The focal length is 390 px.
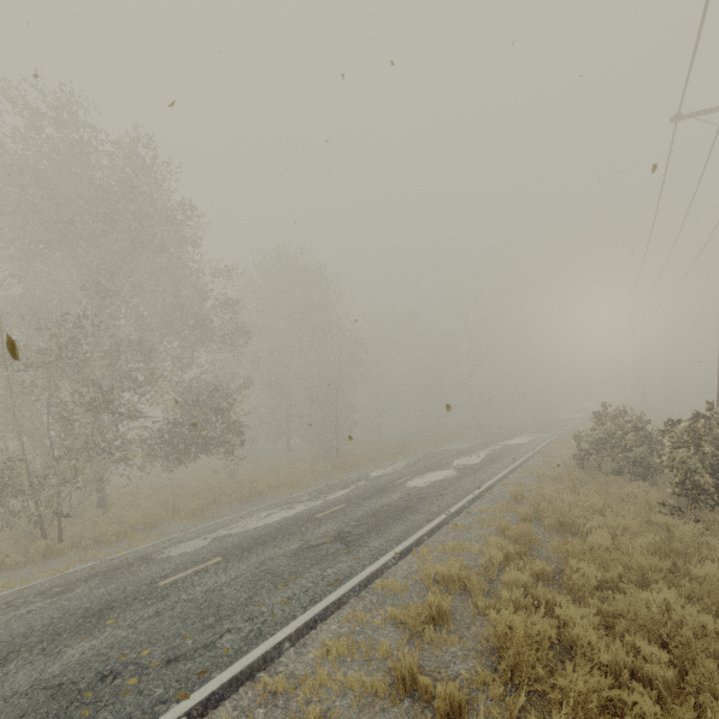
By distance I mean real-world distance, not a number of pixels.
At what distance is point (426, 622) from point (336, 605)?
1714 millimetres

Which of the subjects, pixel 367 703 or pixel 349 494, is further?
pixel 349 494

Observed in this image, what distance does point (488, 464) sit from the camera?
19.0 meters

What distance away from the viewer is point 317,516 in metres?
12.2

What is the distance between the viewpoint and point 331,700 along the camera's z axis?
4.68 meters

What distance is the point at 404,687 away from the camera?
467 cm

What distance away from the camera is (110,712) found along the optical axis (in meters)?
4.61

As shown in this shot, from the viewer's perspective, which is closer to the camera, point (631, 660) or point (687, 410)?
point (631, 660)

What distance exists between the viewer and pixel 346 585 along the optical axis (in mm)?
7433

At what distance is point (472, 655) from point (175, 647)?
14.5 feet

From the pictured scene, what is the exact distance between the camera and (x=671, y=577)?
6619mm

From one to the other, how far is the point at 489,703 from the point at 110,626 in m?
6.15

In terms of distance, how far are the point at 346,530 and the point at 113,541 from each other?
7.72 m

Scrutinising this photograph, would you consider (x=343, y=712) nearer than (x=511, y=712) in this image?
No

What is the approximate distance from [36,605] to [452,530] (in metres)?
9.41

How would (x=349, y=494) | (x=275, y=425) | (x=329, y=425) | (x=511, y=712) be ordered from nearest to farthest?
(x=511, y=712) < (x=349, y=494) < (x=329, y=425) < (x=275, y=425)

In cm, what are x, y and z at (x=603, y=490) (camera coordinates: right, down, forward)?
(748, 405, 1158)

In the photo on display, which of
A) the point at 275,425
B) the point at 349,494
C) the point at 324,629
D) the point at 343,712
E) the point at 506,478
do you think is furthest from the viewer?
the point at 275,425

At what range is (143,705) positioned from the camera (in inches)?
185

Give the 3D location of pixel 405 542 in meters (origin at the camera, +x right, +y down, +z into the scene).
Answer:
(1.15, 4.59, 9.47)

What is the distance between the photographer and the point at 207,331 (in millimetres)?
20598

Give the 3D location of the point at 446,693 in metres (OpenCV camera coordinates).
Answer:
(1.00, 3.84, 4.32)
